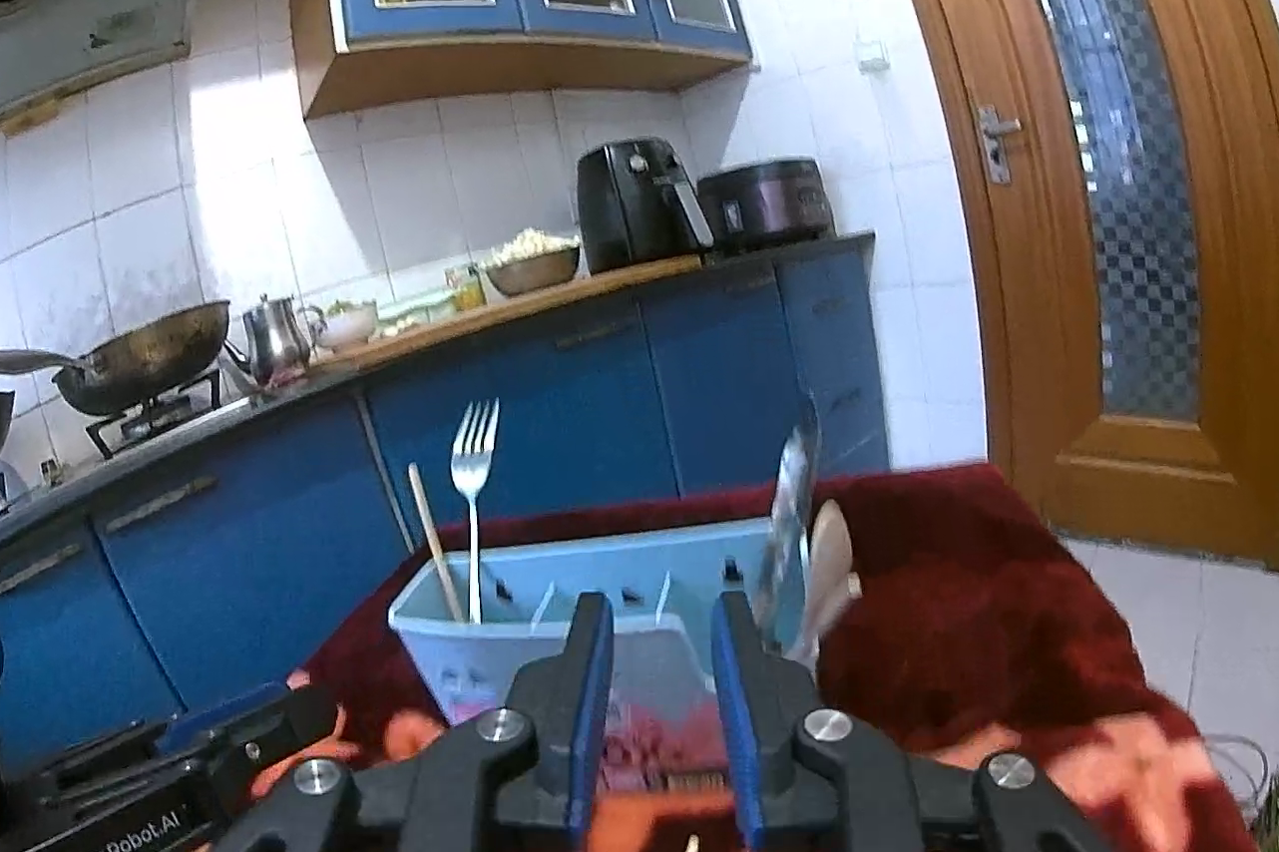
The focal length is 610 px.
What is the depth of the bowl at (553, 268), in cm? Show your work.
Physical span ≈ 16.4 cm
Opposite edges: (492, 283), (578, 262)
Apparent span = sqrt((578 - 492)^2 + (283 - 262)^2) = 89 px
Depth = focal length * physical span / apparent span = 610 * 16.4 / 89 = 112.4 cm
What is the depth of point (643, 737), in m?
0.248
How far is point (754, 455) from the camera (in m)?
1.194
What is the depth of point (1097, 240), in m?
1.003
